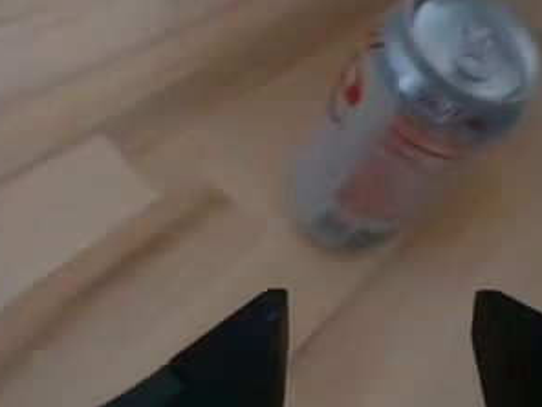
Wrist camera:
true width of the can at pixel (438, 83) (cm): 6
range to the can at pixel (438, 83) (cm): 20
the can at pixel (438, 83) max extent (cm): 13
